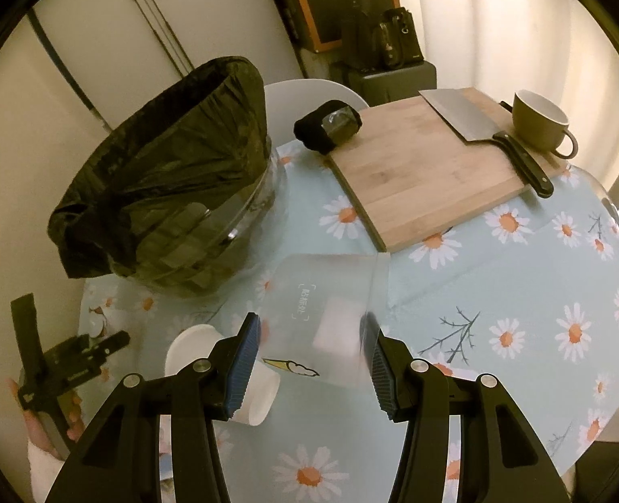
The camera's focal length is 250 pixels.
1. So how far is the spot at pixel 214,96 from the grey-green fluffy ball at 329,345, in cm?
No grey-green fluffy ball in view, so I can't say.
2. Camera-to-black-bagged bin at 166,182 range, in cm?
13 cm
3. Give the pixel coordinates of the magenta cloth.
I can't spot any magenta cloth.
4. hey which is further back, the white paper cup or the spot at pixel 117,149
the spot at pixel 117,149
